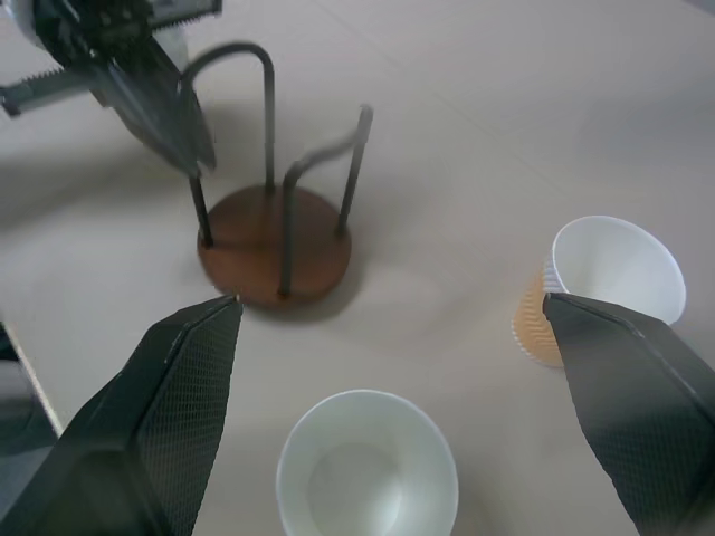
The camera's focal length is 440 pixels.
<question>If I drew a straight line from the spot at (182, 275) to the spot at (248, 286), how long would it be? I need it in cm. No need to be exact.</question>
<answer>Around 5 cm</answer>
<question>What is the true 3D distance from the spot at (394, 89) to the spot at (111, 78)? I need it in cm. No need to be exact.</question>
<answer>Around 28 cm</answer>
<question>Assess if the spot at (111, 78) is at a larger distance from the camera than the spot at (282, 280). Return a boolean.</question>
<answer>False</answer>
<question>What's the length of the vector from the spot at (385, 451) to the spot at (282, 280)? I need it in cm. No need to be exact.</question>
<answer>Around 13 cm</answer>
<question>Which is closest to the camera between the spot at (248, 286) and the spot at (385, 451)?</question>
<answer>The spot at (385, 451)</answer>
